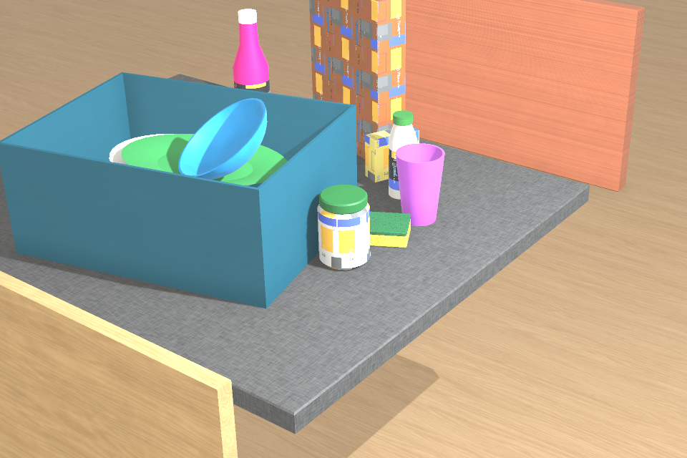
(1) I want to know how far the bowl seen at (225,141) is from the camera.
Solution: around 153 cm
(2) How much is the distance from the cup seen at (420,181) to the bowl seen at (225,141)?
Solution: around 28 cm
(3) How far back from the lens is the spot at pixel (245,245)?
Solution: around 137 cm
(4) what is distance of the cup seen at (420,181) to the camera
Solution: around 155 cm
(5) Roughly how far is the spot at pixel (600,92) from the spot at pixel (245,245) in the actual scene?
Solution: around 211 cm
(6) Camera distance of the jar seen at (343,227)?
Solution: around 145 cm
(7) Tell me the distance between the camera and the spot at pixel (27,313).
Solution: around 124 cm
